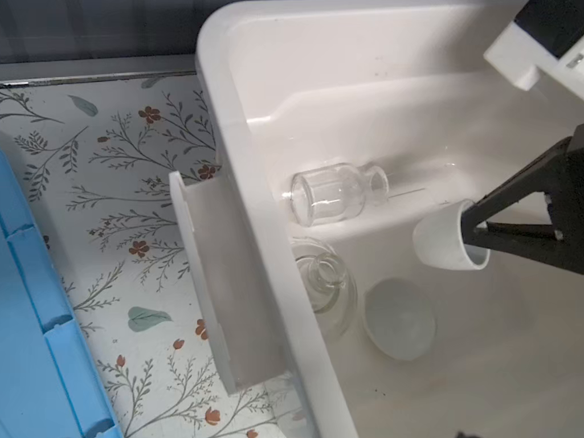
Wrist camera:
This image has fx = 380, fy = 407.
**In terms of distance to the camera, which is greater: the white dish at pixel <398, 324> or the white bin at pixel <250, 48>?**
The white dish.

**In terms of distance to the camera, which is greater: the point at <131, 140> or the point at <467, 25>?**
The point at <131, 140>.

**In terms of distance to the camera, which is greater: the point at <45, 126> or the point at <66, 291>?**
The point at <45, 126>.

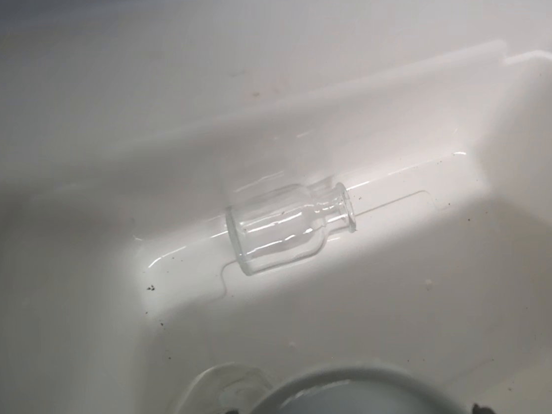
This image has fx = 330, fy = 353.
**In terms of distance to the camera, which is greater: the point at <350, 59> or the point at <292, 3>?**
The point at <350, 59>.

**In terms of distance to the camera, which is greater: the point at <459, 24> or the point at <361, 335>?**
The point at <361, 335>.

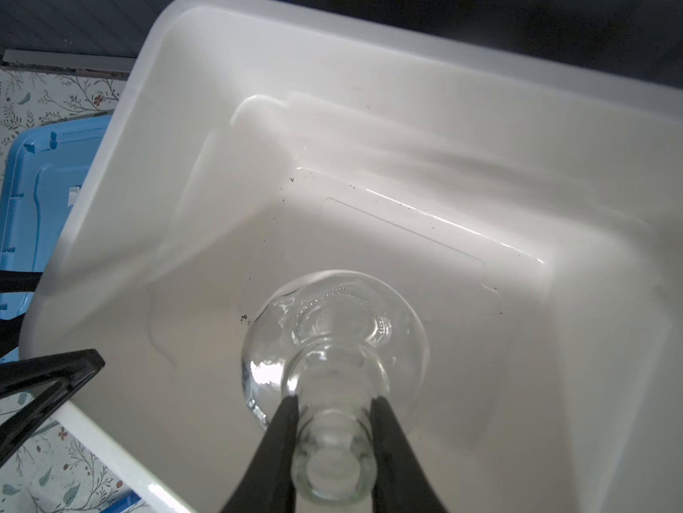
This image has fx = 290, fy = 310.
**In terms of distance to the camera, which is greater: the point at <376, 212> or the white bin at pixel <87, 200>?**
The point at <376, 212>.

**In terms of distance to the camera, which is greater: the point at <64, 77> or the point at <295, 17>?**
The point at <64, 77>.

